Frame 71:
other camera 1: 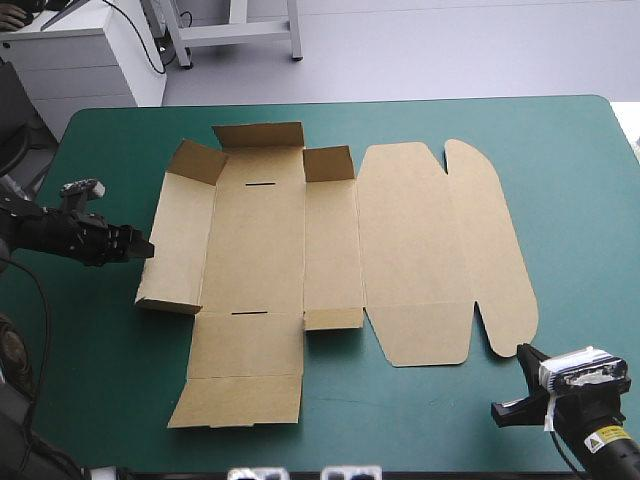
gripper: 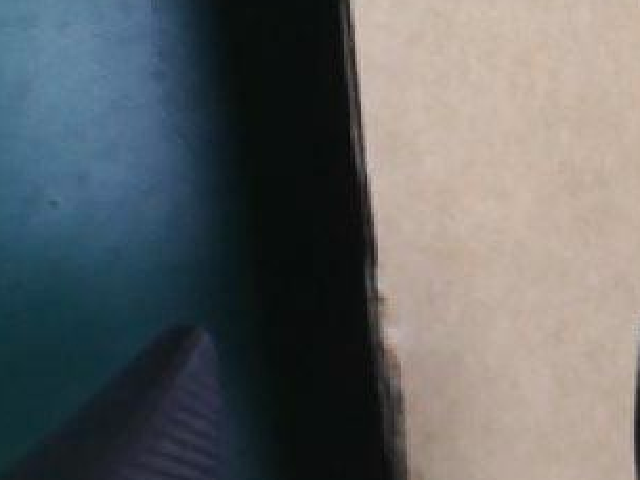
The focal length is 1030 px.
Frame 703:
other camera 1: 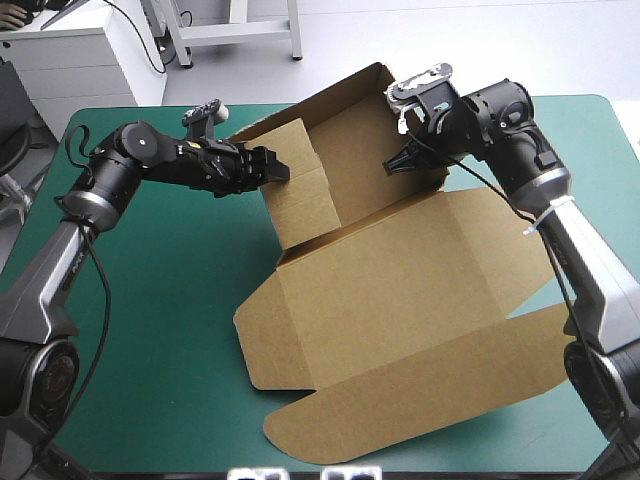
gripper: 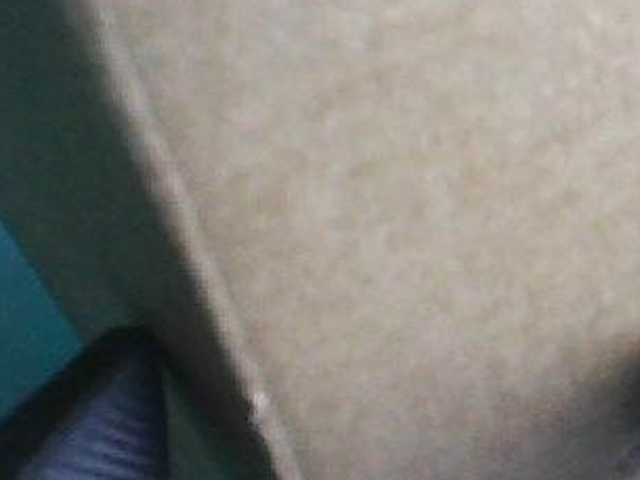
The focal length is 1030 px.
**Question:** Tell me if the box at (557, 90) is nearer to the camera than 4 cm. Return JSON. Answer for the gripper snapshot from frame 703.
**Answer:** {"estimate": false}

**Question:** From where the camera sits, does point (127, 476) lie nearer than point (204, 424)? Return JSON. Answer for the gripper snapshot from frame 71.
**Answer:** {"estimate": true}

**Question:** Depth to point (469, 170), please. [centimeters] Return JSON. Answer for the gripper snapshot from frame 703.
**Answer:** {"estimate_cm": 9.3}

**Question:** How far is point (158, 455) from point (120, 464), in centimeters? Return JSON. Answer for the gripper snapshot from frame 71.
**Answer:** {"estimate_cm": 0.8}

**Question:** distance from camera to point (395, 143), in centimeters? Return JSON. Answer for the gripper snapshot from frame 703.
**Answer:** {"estimate_cm": 8.9}

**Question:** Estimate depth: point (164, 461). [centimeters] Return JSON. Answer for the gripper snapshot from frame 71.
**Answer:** {"estimate_cm": 10.0}

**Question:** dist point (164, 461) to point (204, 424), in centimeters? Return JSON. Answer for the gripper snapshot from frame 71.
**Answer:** {"estimate_cm": 1.3}

